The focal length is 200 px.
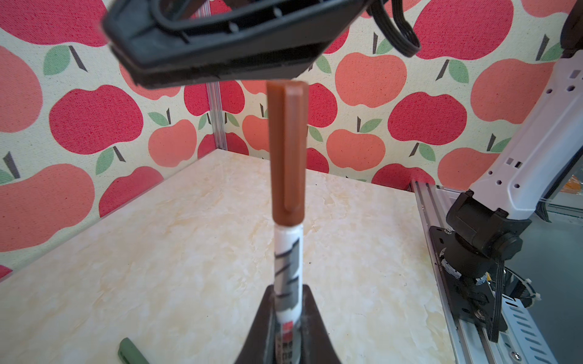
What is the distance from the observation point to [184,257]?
0.396 meters

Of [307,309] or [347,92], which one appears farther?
[347,92]

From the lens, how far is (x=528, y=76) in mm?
466

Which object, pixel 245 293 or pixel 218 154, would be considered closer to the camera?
pixel 245 293

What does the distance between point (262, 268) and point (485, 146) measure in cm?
65.4

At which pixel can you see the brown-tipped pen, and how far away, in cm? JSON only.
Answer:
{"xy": [287, 261], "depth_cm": 6.7}

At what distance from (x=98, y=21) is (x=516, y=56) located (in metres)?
0.933

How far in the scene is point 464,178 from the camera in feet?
1.983

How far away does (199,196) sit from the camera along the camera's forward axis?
55.6 centimetres

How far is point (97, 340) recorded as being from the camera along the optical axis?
11.16 inches

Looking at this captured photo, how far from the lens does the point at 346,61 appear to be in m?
0.579

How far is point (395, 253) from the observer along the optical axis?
16.59 inches

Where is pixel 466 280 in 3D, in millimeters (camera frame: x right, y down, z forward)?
(314, 168, 357)

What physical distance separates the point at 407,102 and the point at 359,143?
0.553 ft

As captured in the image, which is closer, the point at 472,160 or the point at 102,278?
the point at 102,278

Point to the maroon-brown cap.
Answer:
(287,151)

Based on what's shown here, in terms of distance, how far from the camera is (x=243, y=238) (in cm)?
44.1

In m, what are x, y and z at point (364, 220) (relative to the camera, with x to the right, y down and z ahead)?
(0.189, 0.097, 0.501)

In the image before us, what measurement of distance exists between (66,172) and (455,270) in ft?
2.635
